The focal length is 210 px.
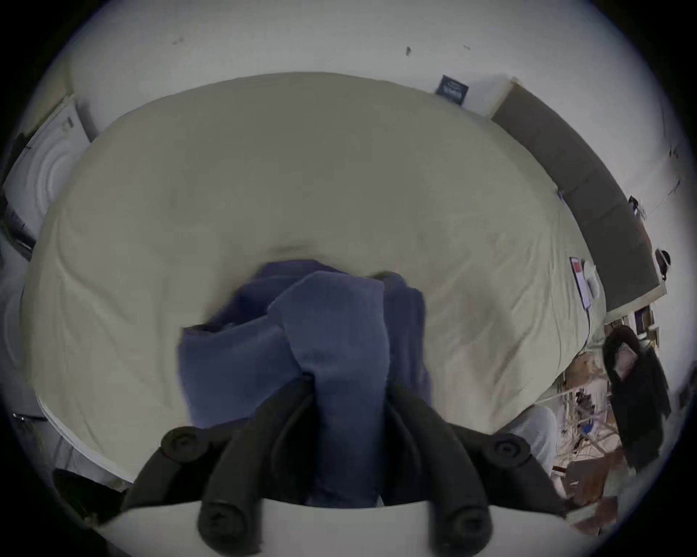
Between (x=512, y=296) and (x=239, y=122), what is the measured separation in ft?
1.936

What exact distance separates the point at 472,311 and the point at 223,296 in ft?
0.935

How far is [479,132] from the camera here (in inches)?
20.61

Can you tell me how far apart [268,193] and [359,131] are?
23.6 cm

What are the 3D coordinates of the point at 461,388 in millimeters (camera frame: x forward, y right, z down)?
(194, 129, 127)

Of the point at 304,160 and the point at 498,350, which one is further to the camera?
the point at 304,160

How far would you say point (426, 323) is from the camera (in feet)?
0.692

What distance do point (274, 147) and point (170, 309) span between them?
0.276m

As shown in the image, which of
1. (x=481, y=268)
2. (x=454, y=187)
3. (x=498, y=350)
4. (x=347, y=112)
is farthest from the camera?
(x=347, y=112)

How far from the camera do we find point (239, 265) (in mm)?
191

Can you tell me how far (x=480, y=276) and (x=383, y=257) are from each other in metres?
0.150

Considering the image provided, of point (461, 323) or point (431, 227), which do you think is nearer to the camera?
point (461, 323)

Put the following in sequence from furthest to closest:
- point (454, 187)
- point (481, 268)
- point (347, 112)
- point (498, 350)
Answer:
point (347, 112) → point (454, 187) → point (481, 268) → point (498, 350)

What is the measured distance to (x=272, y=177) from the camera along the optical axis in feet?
0.800

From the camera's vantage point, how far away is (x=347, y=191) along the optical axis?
0.844ft

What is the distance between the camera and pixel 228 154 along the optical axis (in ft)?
0.823

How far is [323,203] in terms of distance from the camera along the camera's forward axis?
24.1cm

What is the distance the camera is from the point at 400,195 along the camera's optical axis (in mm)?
275

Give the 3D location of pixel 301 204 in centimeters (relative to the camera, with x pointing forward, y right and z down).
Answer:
(23.4, -5.8, -9.1)

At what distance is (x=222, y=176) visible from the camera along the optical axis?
0.231 metres

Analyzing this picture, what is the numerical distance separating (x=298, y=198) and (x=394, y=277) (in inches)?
5.83

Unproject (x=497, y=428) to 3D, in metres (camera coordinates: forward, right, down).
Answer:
(0.181, 0.200, 0.203)

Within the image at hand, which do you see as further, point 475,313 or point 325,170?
point 325,170
